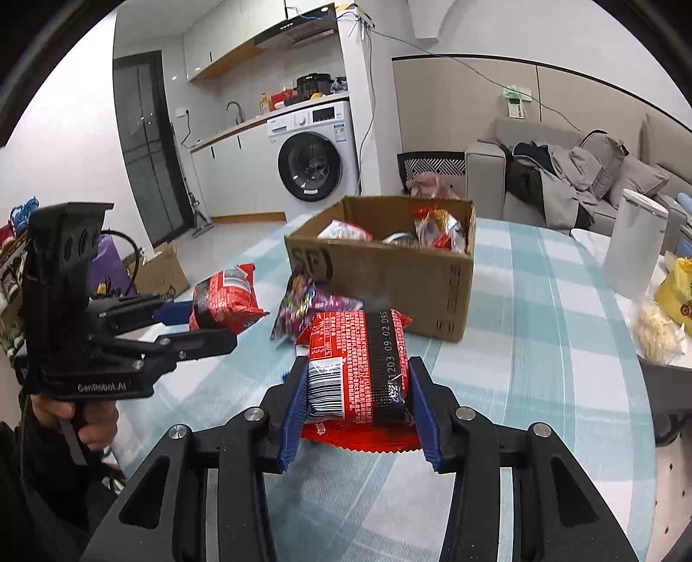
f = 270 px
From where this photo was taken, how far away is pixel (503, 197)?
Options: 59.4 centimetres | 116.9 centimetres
116.9 centimetres
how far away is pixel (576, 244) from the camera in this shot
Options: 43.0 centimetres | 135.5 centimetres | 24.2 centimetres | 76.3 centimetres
43.0 centimetres
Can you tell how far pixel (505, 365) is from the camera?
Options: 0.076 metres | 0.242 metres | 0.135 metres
0.242 metres
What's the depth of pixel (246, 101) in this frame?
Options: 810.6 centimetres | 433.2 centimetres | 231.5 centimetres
231.5 centimetres
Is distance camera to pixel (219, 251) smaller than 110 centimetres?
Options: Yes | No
No
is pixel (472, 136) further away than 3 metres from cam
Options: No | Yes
No
